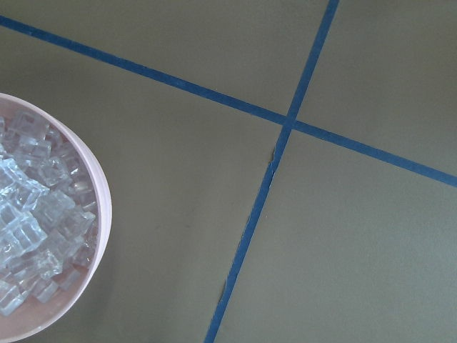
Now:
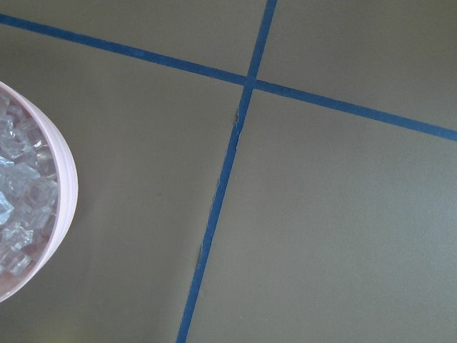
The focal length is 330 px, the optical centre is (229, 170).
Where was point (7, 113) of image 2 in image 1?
[46, 137]
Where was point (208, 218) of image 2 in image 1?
[235, 254]
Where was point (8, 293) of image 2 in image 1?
[39, 327]
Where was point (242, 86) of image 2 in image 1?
[281, 126]
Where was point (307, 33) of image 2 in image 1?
[351, 78]
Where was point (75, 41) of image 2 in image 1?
[116, 65]
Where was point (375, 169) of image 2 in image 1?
[407, 220]
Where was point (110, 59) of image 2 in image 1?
[150, 87]
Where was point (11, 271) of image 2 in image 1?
[38, 297]
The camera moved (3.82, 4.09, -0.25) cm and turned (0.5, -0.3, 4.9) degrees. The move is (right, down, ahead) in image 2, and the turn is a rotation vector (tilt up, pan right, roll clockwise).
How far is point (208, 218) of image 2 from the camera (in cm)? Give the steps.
In image 1: (235, 254)
Lens distortion: small
Corrected for the turn = (235, 254) rotated by (-0.5, 0.3, -4.9) degrees = (244, 256)
Parallax in y = 256 - 218 = 38 px
Pixels from centre = 256 - 170 = 86 px
Depth = (focal length * move down - pixels from centre * move ahead) / parallax = (330 * 4.09 - 86 * (-0.25)) / 38 = (1349.7 - (-21.5)) / 38 = 1371.2 / 38 = 36.1 cm
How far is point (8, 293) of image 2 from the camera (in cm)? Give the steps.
In image 1: (39, 327)
Lens distortion: small
Corrected for the turn = (39, 327) rotated by (-0.5, 0.3, -4.9) degrees = (55, 346)
Parallax in y = 346 - 293 = 53 px
Pixels from centre = 346 - 170 = 176 px
Depth = (focal length * move down - pixels from centre * move ahead) / parallax = (330 * 4.09 - 176 * (-0.25)) / 53 = (1349.7 - (-44)) / 53 = 1393.7 / 53 = 26.3 cm
